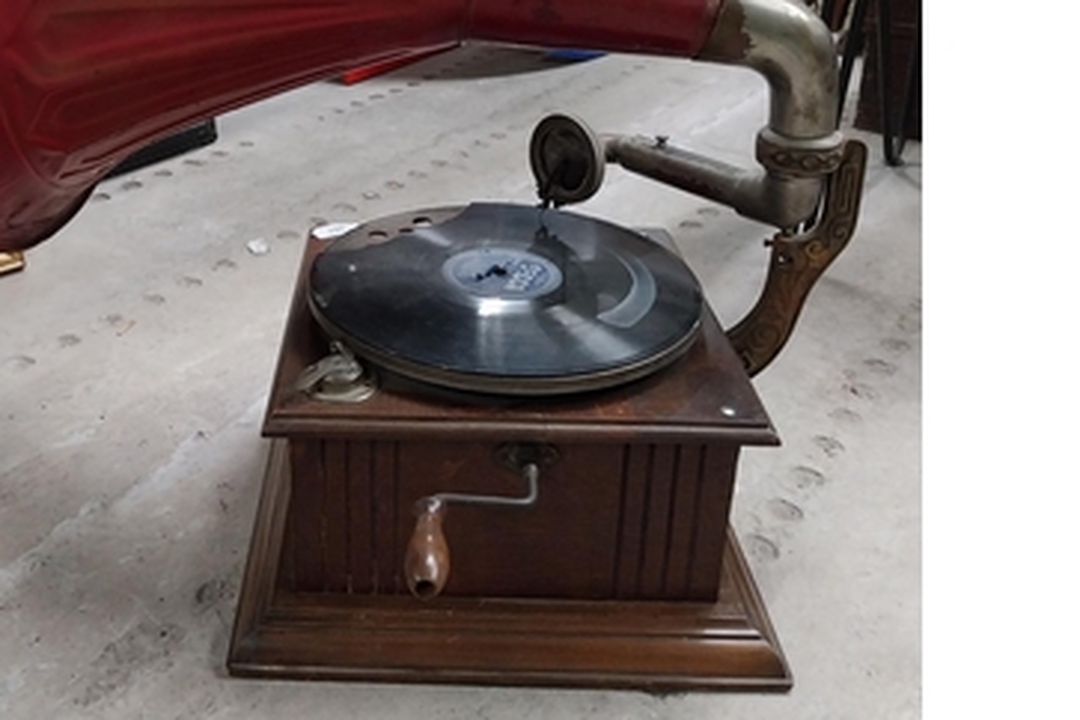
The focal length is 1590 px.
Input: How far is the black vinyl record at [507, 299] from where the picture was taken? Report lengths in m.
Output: Depth: 1.035m.
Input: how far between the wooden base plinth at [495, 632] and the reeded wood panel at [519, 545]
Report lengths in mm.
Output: I get 57mm.
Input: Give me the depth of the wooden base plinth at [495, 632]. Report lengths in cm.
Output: 101.5cm or so.
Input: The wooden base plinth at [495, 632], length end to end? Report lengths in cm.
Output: That's around 34.4cm.
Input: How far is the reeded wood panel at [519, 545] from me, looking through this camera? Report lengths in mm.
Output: It's about 1014mm away.
